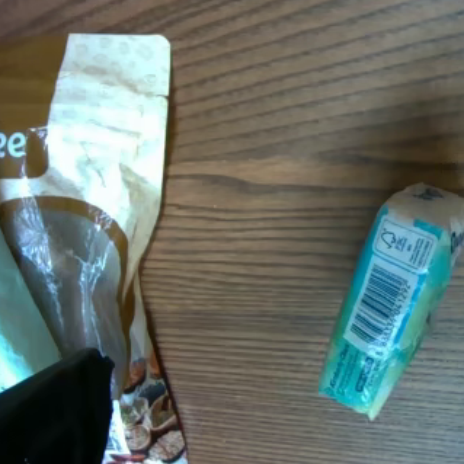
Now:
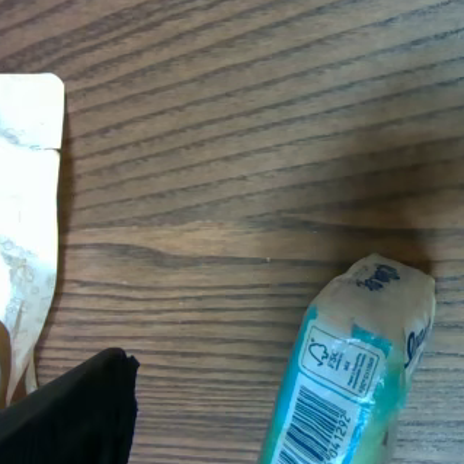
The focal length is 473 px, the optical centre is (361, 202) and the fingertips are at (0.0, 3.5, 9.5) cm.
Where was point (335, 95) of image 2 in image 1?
[393, 54]
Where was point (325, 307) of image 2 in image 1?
[392, 207]
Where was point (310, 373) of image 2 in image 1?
[381, 254]
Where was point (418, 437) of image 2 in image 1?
[449, 331]
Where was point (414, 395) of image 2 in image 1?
[448, 296]
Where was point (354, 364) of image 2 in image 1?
[414, 246]
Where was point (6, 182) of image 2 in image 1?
[129, 121]
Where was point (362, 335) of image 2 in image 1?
[421, 225]
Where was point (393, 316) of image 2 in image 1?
[442, 215]
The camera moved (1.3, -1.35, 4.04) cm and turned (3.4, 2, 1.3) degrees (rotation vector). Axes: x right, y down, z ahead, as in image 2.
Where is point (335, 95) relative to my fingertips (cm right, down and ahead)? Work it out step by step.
Same point in image 1: (393, 54)
Lens distortion: small
Without the rotation = (393, 54) rotated by (-3.4, -2, -1.3) degrees = (373, 84)
Parallax in x = 373 - 335 = 38 px
Pixels from centre = 373 - 361 = 12 px
Depth = (focal length · move right - pixels from centre · move ahead) / parallax = (473 · 1.3 - 12 · 4.04) / 38 = (614.9 - 48.48) / 38 = 566.42 / 38 = 14.9 cm
Right of the camera = (x - centre x) · depth / focal length = (335 - 361) · 14.9 / 473 = -0.8 cm
Down from the camera = (y - centre y) · depth / focal length = (95 - 202) · 14.9 / 473 = -3.4 cm
Offset = (right, down, depth) - fingertips = (-0.8, -3.4, 14.9) - (0.0, 3.5, 9.5) = (-0.8, -6.9, 5.4) cm
Between the fingers? no
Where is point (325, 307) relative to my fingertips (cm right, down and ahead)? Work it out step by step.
Same point in image 1: (392, 207)
Lens distortion: small
Without the rotation = (392, 207) rotated by (-3.4, -2, -1.3) degrees = (376, 235)
Parallax in y = 235 - 307 = -72 px
Pixels from centre = 235 - 202 = 33 px
Depth = (focal length · move down - pixels from centre · move ahead) / parallax = (473 · (-1.35) - 33 · 4.04) / (-72) = (-638.55 - 133.32) / (-72) = -771.87 / (-72) = 10.7 cm
Right of the camera = (x - centre x) · depth / focal length = (325 - 361) · 10.7 / 473 = -0.8 cm
Down from the camera = (y - centre y) · depth / focal length = (307 - 202) · 10.7 / 473 = 2.4 cm
Offset = (right, down, depth) - fingertips = (-0.8, 2.4, 10.7) - (0.0, 3.5, 9.5) = (-0.8, -1.1, 1.2) cm
Between the fingers? no
